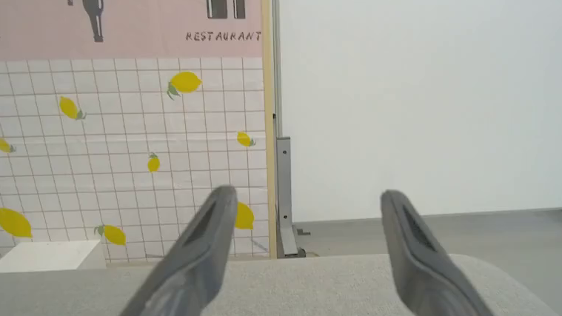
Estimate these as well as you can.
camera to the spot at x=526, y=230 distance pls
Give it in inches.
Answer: 50.8
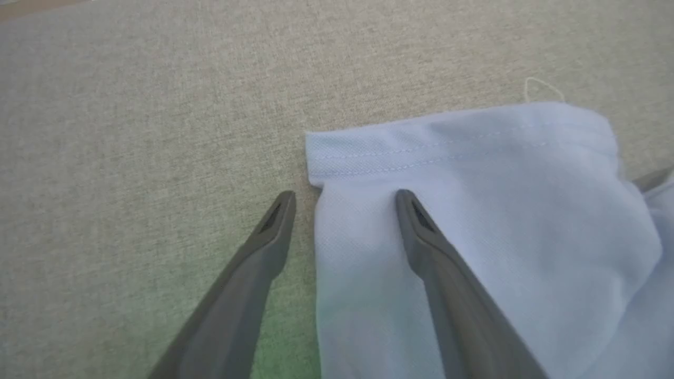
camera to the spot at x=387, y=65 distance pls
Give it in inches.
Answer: 5.1
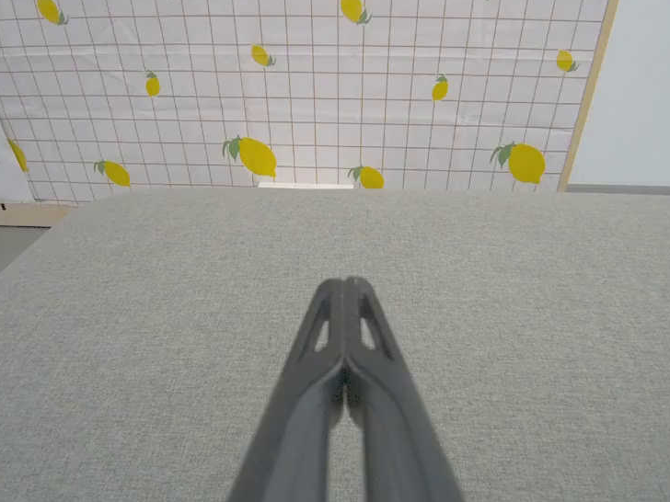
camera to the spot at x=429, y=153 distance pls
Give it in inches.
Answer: 38.8
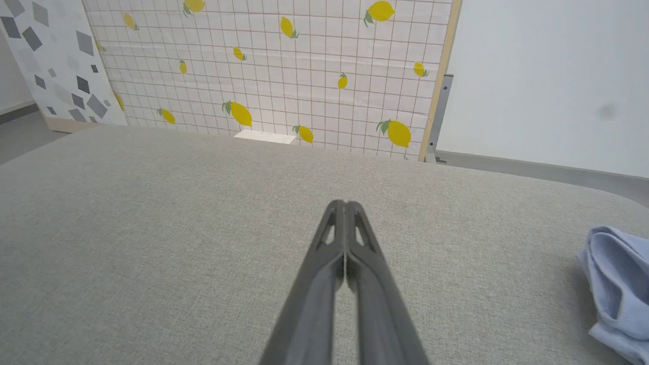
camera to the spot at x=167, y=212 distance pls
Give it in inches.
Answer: 13.1
